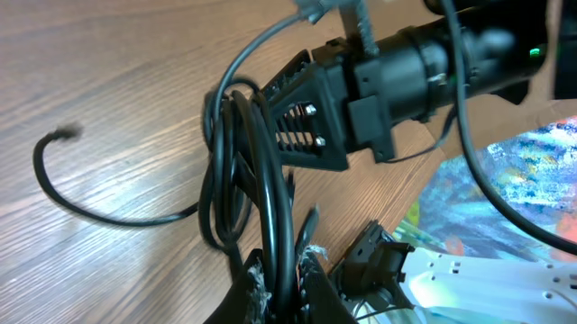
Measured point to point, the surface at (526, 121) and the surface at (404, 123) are two hundred eighty-three millimetres apart.
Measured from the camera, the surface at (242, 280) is seventy-one millimetres away.
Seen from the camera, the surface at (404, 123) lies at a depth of eight hundred twenty-eight millimetres.
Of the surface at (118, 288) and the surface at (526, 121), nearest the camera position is the surface at (118, 288).
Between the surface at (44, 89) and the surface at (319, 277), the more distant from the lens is the surface at (44, 89).
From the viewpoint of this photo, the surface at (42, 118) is three hundred ninety-three millimetres away.
